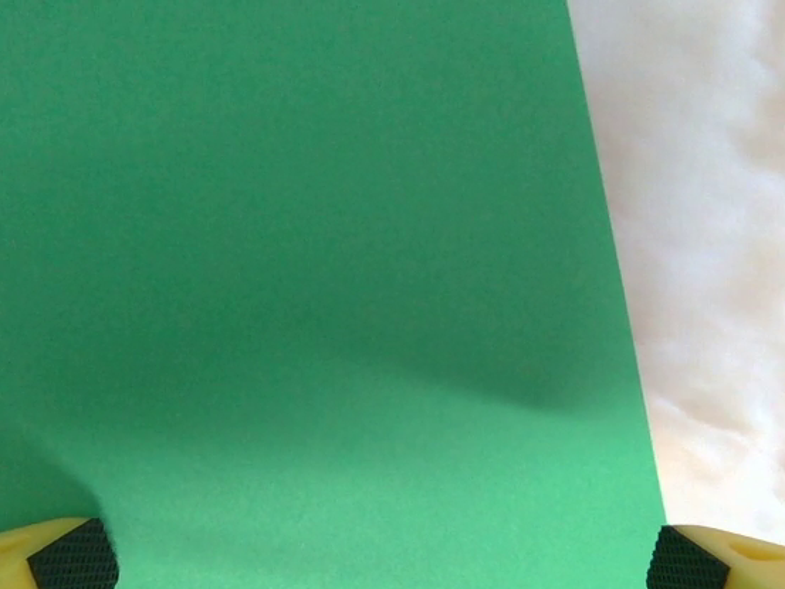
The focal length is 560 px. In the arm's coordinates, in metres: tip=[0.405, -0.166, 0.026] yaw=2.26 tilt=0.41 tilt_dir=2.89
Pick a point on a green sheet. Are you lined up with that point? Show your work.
Green sheet: at (277, 308)
Going straight down, the gripper lands at: (355, 511)
Error right in the image ≈ -0.013 m
Error up in the image ≈ 0.039 m
Image right, in the arm's axes = (cos(yaw), sin(yaw)) = (cos(2.26), sin(2.26)) = (-0.636, 0.772)
Image up, in the arm's axes = (-sin(yaw), cos(yaw)) = (-0.772, -0.636)
Move = error right × image right + error up × image up = -0.013 × (-0.636, 0.772) + 0.039 × (-0.772, -0.636) = (-0.022, -0.035) m
Target = tip + move = (0.405, -0.166) + (-0.022, -0.035) = (0.383, -0.201) m
Distance to move = √((-0.022)² + (-0.035)²) = 0.041 m
Lined up (within 0.02 m)? 0.041 ≥ 0.02, so no
